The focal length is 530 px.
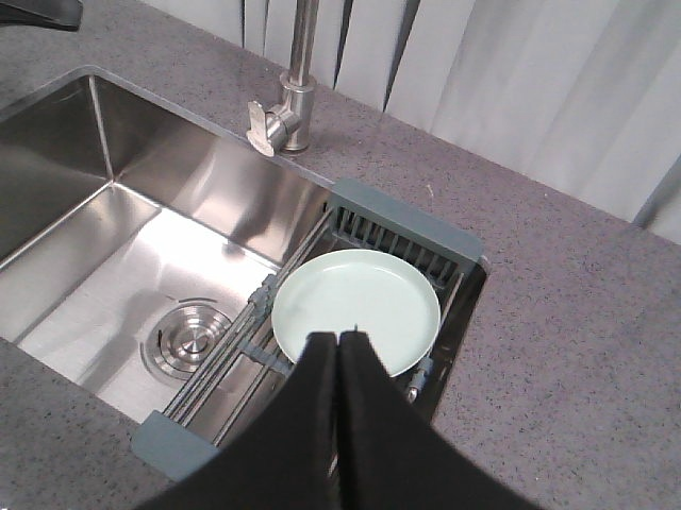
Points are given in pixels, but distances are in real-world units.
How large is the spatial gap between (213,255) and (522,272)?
0.440 metres

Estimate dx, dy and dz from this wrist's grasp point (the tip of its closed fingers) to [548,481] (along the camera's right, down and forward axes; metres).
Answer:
(0.173, 0.172, 0.323)

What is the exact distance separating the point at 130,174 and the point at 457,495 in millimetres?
839

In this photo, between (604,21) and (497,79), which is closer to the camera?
(604,21)

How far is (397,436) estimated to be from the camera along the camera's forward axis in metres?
0.076

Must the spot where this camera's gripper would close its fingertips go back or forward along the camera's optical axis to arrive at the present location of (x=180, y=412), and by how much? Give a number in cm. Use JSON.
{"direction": "forward", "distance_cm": 33.9}

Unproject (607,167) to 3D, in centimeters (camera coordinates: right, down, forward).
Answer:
(33.0, -9.0, 66.0)

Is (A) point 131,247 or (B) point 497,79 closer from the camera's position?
(B) point 497,79

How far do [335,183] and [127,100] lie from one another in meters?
0.318

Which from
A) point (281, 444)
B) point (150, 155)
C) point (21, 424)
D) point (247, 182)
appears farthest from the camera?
point (150, 155)

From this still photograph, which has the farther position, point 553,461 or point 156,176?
point 156,176

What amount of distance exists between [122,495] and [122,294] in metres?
0.387

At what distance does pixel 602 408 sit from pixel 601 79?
362 millimetres

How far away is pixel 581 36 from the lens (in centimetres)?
57.7

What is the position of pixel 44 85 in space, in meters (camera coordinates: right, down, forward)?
(-0.376, -0.196, 0.675)

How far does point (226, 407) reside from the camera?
0.532 m

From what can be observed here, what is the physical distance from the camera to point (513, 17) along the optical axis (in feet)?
1.987

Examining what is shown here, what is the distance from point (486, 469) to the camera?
1.457 ft

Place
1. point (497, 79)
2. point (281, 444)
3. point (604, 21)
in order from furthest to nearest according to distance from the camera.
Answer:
point (497, 79)
point (604, 21)
point (281, 444)

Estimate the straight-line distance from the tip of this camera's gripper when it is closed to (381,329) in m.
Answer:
0.460

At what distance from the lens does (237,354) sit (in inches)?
21.11

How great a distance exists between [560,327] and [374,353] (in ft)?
1.677

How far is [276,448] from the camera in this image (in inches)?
2.80

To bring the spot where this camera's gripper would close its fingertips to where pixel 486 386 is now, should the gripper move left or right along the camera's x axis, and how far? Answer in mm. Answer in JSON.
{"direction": "right", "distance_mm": 137}

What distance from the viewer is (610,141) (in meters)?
0.638

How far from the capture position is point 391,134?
0.728 metres

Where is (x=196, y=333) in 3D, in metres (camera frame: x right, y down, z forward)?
(-0.193, 0.126, 0.709)
